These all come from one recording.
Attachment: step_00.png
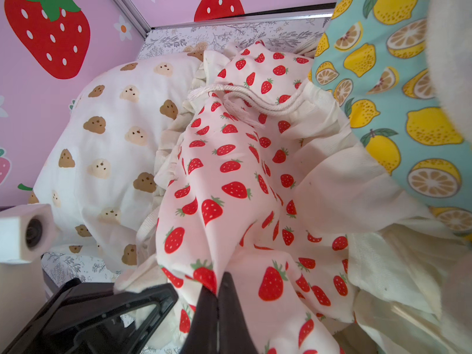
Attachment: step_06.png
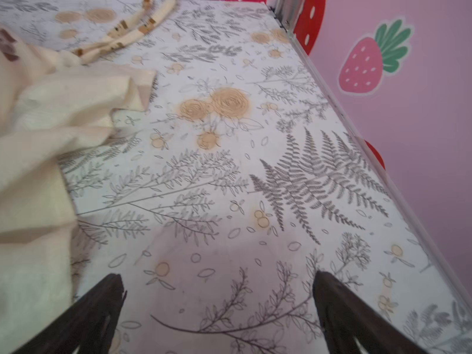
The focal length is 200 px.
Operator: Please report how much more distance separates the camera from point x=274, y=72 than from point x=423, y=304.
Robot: ~10.5 cm
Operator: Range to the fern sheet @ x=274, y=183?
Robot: ~17.4 cm
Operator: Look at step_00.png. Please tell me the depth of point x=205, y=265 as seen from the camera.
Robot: ~8.6 cm
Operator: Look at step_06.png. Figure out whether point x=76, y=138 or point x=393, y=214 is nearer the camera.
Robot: point x=76, y=138
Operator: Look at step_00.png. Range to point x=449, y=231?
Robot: ~14.8 cm
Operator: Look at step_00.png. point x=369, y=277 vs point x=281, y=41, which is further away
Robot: point x=281, y=41
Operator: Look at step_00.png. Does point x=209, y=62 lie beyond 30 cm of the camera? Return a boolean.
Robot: true
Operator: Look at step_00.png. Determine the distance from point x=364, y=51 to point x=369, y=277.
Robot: ~16.7 cm
